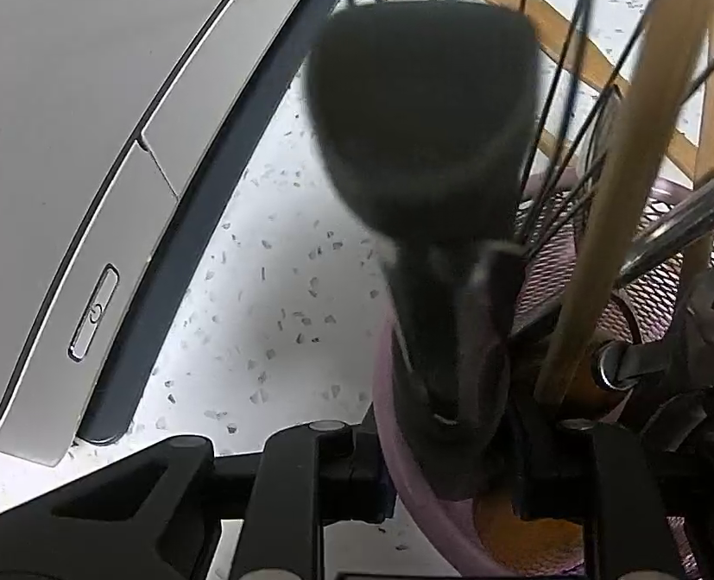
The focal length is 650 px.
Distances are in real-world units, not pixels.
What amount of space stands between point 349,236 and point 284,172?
0.128 ft

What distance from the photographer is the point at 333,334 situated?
0.722 feet

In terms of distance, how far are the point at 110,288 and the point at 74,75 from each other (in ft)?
0.23

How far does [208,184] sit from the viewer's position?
243 millimetres

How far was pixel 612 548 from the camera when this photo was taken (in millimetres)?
67

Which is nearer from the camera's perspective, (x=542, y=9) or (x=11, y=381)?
(x=11, y=381)

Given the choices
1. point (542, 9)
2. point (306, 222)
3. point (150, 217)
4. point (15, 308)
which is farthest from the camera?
point (542, 9)

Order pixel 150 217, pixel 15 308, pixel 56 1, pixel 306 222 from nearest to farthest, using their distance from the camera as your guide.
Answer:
pixel 56 1, pixel 15 308, pixel 150 217, pixel 306 222

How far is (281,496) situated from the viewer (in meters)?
0.09

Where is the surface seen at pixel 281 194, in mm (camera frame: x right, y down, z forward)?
(-29, -36, 243)

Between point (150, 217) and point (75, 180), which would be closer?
point (75, 180)

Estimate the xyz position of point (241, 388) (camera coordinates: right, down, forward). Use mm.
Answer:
(-40, 34, 215)

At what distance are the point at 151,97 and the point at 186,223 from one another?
6.5cm

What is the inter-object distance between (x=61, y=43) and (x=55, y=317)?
0.242ft

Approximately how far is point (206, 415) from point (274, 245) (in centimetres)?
6.6

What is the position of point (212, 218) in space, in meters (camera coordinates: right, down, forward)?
(-0.055, -0.026, 0.238)

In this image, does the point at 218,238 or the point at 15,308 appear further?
the point at 218,238

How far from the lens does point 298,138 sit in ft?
0.83

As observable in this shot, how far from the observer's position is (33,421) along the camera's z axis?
0.547ft

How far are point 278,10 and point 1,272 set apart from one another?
0.514 feet

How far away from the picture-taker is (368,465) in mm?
103

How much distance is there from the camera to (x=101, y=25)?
14.4 cm

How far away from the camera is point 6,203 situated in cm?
13.3
